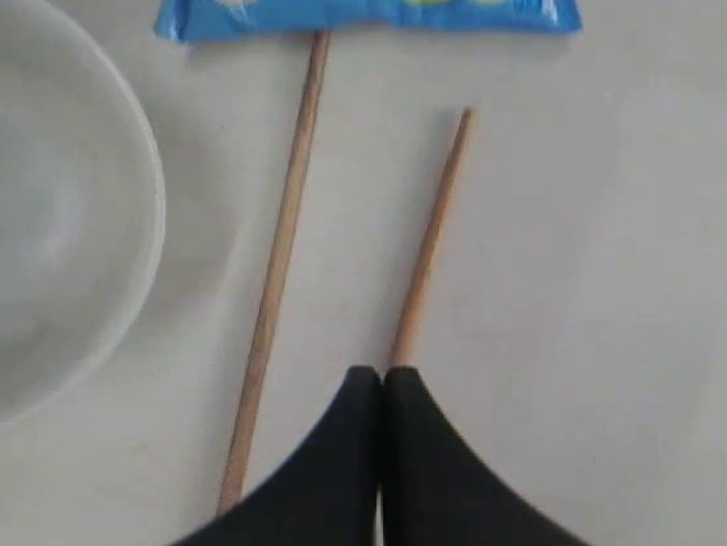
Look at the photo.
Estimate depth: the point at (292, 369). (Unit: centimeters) 23.1
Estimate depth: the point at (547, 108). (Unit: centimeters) 23.4
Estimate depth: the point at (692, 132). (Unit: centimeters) 24.1
